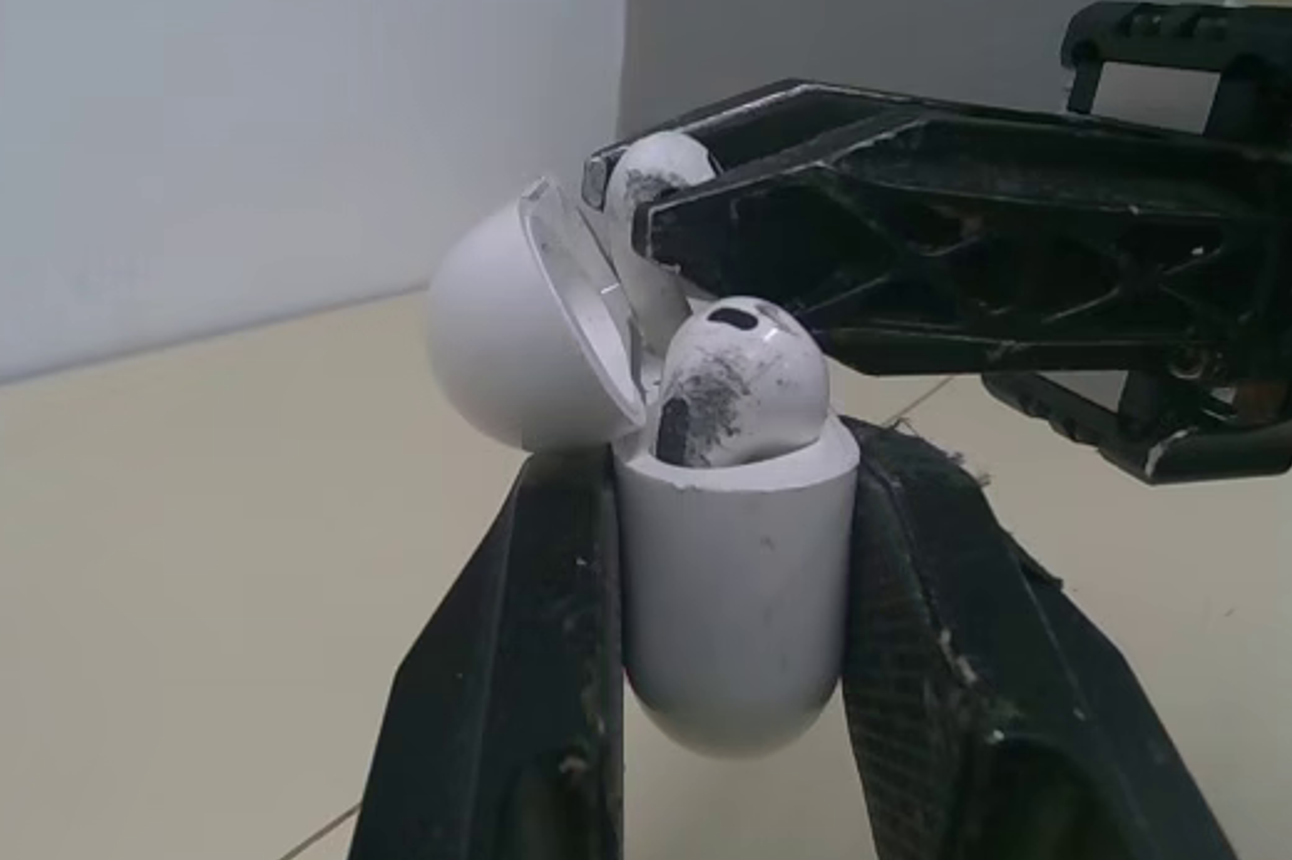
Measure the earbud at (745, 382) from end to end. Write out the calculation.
True size ≈ 1.4 cm
Opposite edges: (662, 382), (828, 382)
Size in pixels = 828 - 662 = 166 px
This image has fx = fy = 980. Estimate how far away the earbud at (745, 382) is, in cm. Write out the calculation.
Distance = focal length * true size / size in pixels = 980 * 1.4 / 166 = 8.3 cm
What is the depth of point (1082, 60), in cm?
12.1
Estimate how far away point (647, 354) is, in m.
0.09
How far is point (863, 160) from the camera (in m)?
0.09
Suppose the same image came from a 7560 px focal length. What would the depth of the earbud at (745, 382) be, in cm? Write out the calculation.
Distance = focal length * true size / size in pixels = 7560 * 1.4 / 166 = 63.8 cm
